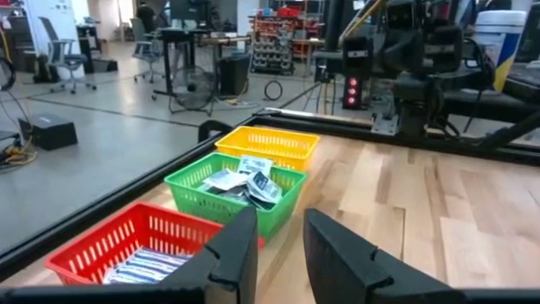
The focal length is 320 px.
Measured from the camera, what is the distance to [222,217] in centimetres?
31.3

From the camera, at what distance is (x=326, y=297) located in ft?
0.271

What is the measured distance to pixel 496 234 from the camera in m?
0.331

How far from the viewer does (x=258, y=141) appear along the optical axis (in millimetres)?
495

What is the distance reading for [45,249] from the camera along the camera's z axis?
31.0 centimetres

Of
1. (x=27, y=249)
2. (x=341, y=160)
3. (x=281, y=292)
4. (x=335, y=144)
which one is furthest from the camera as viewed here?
(x=335, y=144)

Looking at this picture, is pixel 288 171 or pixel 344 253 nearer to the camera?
pixel 344 253

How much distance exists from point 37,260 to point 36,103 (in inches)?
123.34

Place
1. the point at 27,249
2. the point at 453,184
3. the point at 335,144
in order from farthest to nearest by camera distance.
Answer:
the point at 335,144 > the point at 453,184 > the point at 27,249

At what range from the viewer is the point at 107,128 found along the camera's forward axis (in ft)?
8.235

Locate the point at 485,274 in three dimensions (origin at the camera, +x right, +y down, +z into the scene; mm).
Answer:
(189, 108, 285)

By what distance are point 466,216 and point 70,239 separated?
1.418 ft

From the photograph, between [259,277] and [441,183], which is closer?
[259,277]

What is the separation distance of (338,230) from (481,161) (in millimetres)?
482

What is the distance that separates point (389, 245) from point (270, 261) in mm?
120

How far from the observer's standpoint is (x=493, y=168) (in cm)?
45.7

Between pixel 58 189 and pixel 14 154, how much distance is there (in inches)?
24.31

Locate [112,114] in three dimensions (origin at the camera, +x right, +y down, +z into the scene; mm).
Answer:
(-1403, -331, 2800)

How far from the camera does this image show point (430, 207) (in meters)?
0.378

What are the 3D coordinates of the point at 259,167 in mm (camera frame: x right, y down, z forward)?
(-13, 18, 371)

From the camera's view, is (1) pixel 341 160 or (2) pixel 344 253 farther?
(1) pixel 341 160

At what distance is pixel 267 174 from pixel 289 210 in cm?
4.8

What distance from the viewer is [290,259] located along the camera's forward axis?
0.996 ft
